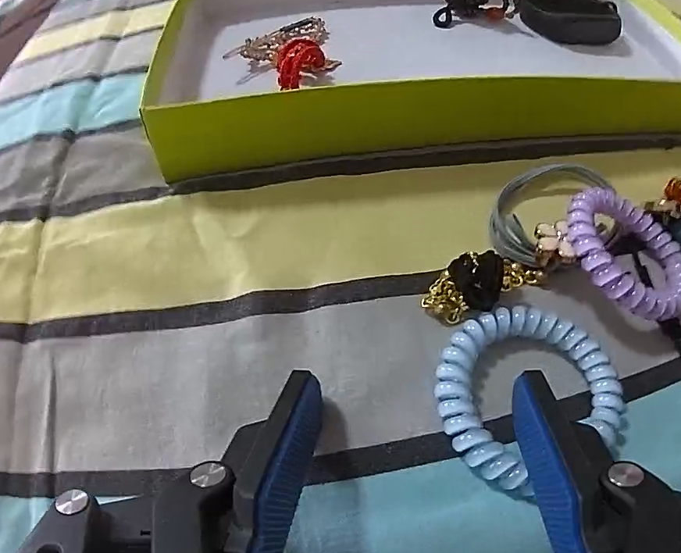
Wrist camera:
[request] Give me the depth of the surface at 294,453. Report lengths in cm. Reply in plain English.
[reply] The surface at 294,453 appears at a camera distance of 9.8 centimetres.
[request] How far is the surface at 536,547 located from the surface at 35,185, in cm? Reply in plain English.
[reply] Going straight from the surface at 536,547 to the surface at 35,185 covers 22.1 centimetres.
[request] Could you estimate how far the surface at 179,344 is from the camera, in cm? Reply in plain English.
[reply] From the viewpoint of this photo, the surface at 179,344 is 13.8 centimetres away.
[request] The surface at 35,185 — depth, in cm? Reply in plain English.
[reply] The surface at 35,185 is at a depth of 17.4 centimetres.
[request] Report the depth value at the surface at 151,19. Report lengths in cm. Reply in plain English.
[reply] From the viewpoint of this photo, the surface at 151,19 is 26.6 centimetres away.
